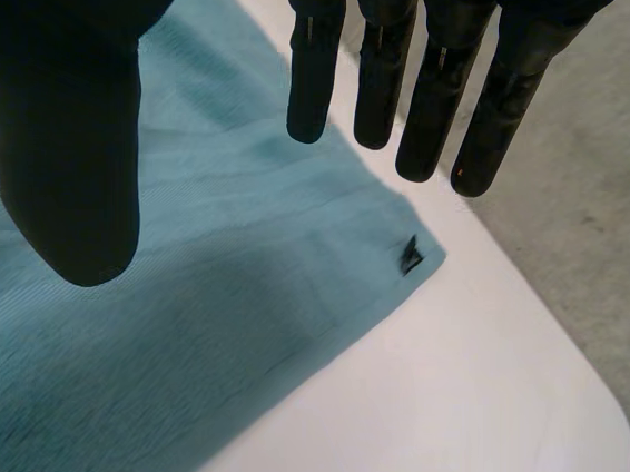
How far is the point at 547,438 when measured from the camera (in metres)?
0.390

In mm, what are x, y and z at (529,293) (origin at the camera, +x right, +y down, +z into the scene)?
(281, 75, 576)

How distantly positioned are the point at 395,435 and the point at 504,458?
125mm

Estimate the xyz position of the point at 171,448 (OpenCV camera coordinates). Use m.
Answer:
(-0.060, 0.089, 0.180)

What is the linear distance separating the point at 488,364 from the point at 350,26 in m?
0.523

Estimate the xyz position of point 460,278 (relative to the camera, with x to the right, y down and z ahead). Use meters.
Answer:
(0.156, 0.046, 0.472)

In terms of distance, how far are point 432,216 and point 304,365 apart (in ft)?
1.079

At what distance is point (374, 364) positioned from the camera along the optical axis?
28.9 centimetres

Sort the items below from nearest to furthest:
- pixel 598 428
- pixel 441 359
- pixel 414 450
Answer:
pixel 414 450
pixel 441 359
pixel 598 428

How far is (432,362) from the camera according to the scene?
33.6cm

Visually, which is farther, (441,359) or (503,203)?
(503,203)

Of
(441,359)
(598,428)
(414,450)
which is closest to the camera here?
(414,450)

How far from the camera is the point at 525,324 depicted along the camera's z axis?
517mm

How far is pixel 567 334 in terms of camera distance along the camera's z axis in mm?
581

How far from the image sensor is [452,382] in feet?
1.115

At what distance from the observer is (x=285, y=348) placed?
0.247 metres

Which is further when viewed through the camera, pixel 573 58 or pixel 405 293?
pixel 573 58

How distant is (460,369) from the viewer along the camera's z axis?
0.358 metres

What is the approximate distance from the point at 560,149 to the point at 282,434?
506 mm

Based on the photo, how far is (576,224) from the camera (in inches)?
21.80

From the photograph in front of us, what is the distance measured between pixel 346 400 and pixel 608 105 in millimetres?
480

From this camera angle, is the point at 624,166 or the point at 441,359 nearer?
the point at 441,359

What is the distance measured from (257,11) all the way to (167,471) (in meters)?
0.539
